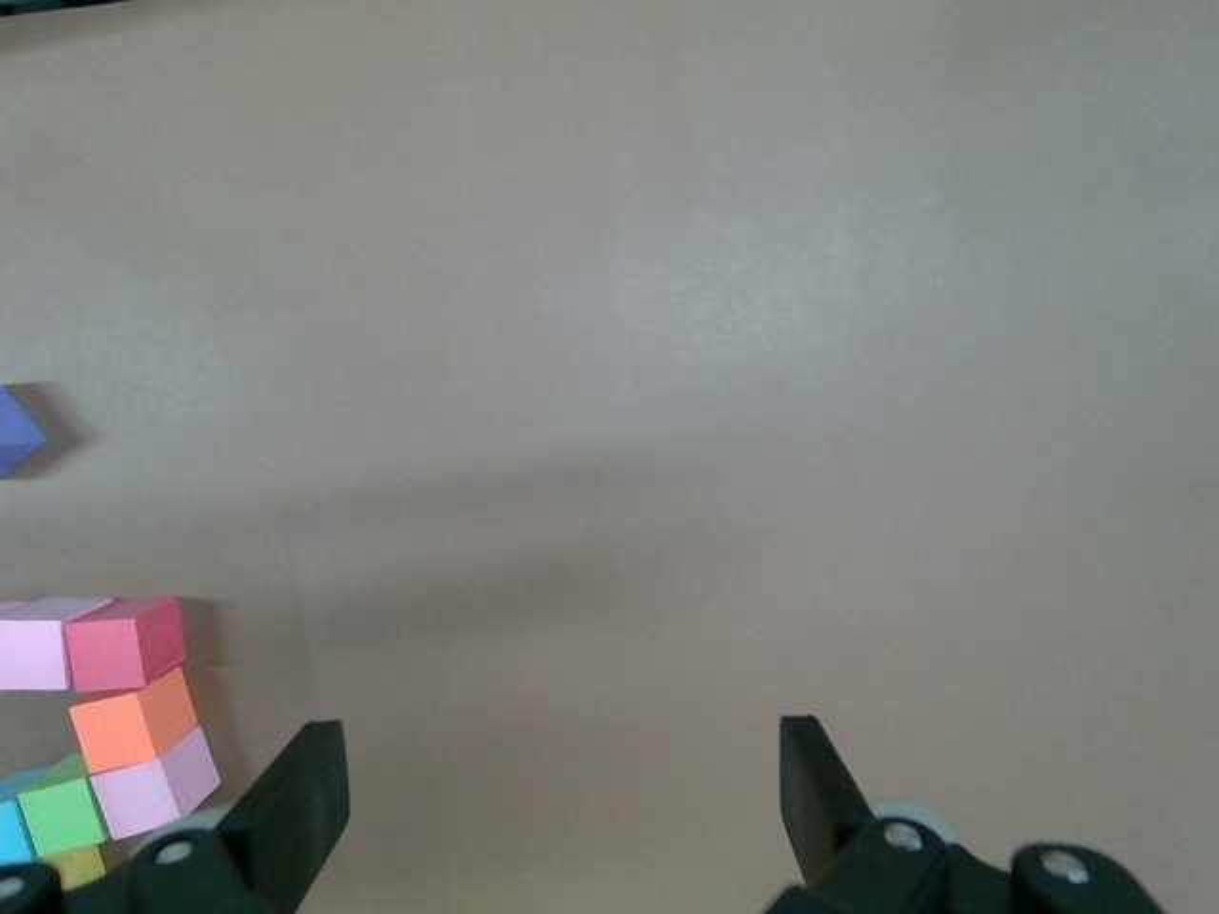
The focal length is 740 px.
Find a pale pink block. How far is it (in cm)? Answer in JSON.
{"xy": [31, 627], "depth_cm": 59.5}
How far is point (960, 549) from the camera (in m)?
0.628
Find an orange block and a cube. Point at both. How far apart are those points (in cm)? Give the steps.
Orange block: at (128, 728), depth ≈ 60.7 cm
Cube: at (61, 810), depth ≈ 62.1 cm
Offset across the image ≈ 9.9 cm
Depth offset = 62.1 - 60.7 = 1.4 cm
Straight-line distance = sqrt(offset across the image^2 + depth offset^2) = sqrt(9.9^2 + 1.4^2) = 10.0 cm
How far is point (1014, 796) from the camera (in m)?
0.654
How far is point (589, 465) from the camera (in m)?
0.630
